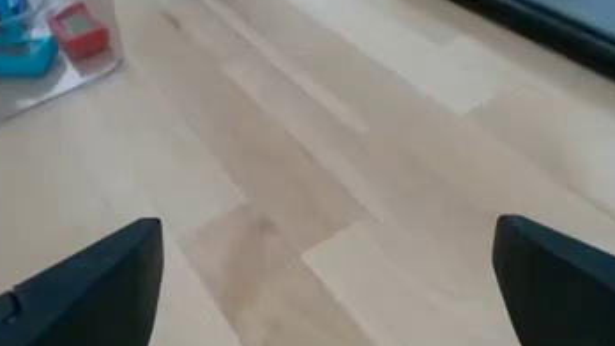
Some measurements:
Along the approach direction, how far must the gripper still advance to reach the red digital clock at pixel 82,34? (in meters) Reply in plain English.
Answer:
The fingertips would come level with the red digital clock at pixel 82,34 after a forward move of 0.341 m.
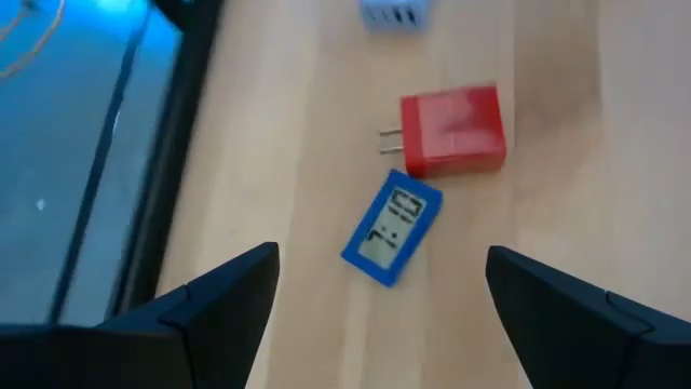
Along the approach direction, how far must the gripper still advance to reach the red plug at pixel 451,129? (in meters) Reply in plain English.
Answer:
The fingertips would come level with the red plug at pixel 451,129 after a forward move of 0.099 m.
